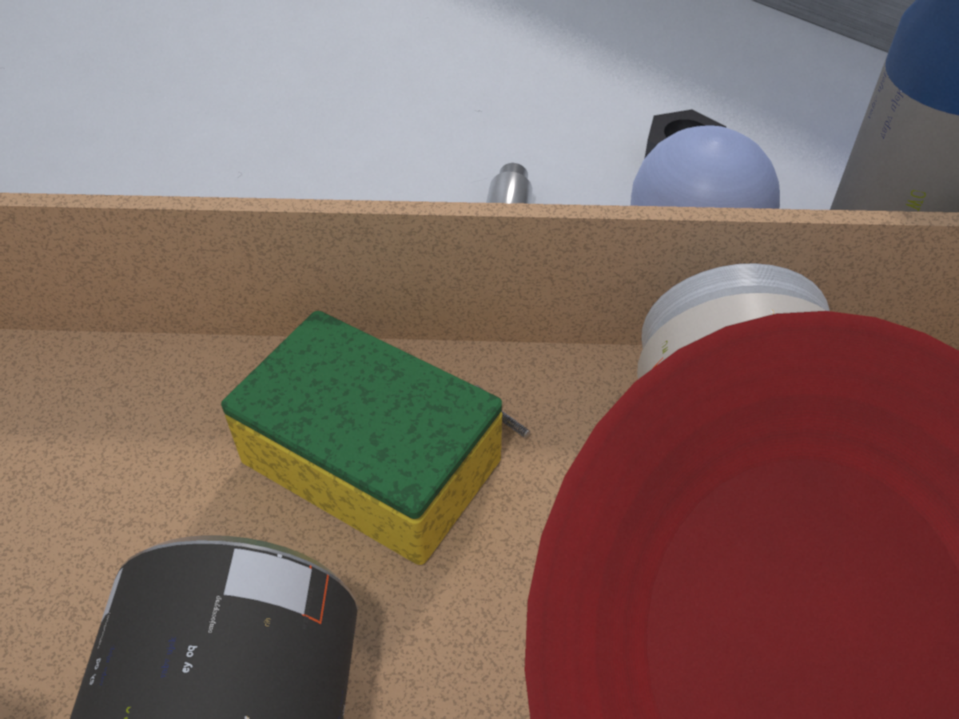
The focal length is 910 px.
> Which is the far one, the sponge at (367, 433) or the surface at (15, 53)?
surface at (15, 53)
> whats closer to the camera the surface at (847, 143) or the surface at (573, 542)
surface at (573, 542)
> I need to know which of the surface at (634, 452) and the surface at (13, 694) is farther from the camera.
surface at (13, 694)
> The surface at (571, 554) is how far from the camera in cm? Roughly is fine.
23
> what is distance of the surface at (555, 608) to the camera
[cm] Roughly is fine.
22
> The surface at (15, 53) and the sponge at (367, 433): distance in cm? Roughly is fine.
41
> Can you estimate how far the surface at (555, 608) is from the surface at (13, 694) in cm? Roughly is fine.
20
